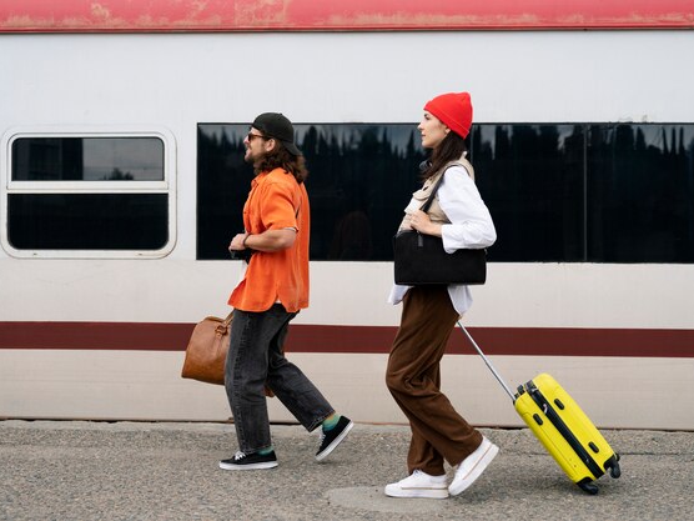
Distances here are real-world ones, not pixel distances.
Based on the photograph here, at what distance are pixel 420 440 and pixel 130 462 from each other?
157 centimetres

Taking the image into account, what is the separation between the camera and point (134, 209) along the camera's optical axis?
618 cm

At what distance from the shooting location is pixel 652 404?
19.6 ft

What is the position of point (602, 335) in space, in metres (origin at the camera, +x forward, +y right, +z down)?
(5.99, 1.41, 0.41)

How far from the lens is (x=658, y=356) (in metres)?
5.96

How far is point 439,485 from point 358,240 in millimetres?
1696

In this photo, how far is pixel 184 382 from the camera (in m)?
6.17

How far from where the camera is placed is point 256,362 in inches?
208

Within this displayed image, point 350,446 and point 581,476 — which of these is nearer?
point 581,476

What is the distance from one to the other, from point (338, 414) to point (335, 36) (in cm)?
211

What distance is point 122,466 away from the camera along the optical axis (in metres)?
5.42

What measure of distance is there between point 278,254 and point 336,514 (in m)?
1.31

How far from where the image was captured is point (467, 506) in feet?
15.6

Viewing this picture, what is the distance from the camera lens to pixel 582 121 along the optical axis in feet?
19.8

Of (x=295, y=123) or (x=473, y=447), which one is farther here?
(x=295, y=123)

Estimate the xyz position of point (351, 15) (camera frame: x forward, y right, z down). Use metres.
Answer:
(6.05, 0.02, -1.37)

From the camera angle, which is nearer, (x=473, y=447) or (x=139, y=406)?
(x=473, y=447)

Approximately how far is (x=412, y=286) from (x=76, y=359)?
2344 mm

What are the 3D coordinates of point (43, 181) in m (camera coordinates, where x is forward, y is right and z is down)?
(6.22, -1.75, -0.45)

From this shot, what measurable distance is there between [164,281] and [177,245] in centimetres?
22

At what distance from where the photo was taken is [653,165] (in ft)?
19.8
